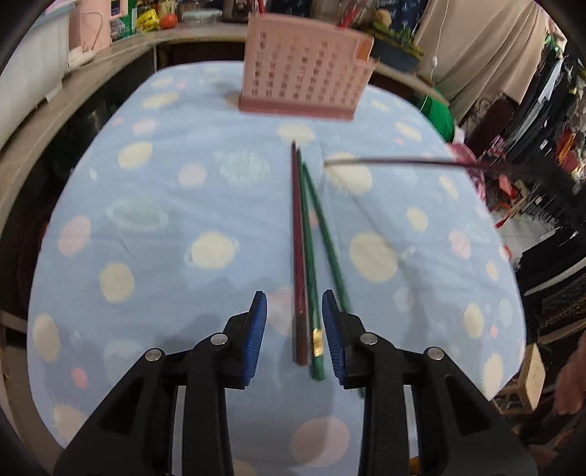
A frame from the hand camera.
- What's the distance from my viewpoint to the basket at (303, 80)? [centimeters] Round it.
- 25 cm
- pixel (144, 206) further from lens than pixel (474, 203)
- nope
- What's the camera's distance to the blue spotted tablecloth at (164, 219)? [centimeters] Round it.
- 18 cm
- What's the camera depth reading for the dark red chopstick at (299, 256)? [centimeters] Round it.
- 19 cm
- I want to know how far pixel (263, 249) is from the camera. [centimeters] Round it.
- 19 cm
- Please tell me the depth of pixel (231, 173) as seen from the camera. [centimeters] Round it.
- 22 cm
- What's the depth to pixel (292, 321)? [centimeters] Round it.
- 16 cm
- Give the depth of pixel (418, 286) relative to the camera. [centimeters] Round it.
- 20 cm
